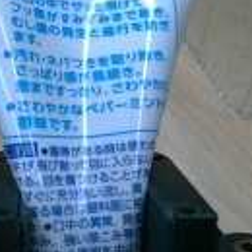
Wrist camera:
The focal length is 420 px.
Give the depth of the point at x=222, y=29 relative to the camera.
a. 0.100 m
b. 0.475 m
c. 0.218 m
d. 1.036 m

c

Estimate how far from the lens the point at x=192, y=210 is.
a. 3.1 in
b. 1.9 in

a

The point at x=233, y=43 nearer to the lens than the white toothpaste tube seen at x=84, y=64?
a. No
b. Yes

a

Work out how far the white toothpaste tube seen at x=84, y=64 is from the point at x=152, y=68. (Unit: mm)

13 mm.

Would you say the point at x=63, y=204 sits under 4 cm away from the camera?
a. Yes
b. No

b

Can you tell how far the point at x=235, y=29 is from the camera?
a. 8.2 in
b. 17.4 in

a

